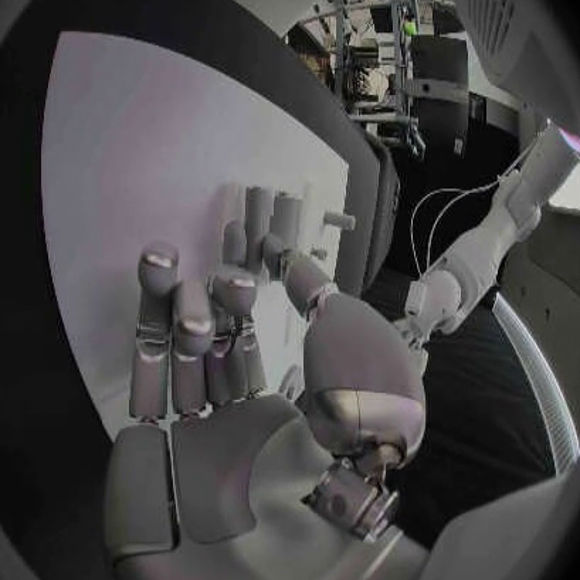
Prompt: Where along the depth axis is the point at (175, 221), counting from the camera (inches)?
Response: I'd estimate 4.1 in.

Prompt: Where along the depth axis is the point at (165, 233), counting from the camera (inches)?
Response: Roughly 3.9 in.

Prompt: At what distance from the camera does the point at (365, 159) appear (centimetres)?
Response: Estimated at 43.0 cm.

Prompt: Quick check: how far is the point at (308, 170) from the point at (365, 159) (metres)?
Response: The distance is about 0.311 m.

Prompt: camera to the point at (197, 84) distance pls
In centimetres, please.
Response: That's 8.7 cm.

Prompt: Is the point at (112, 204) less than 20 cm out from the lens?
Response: Yes

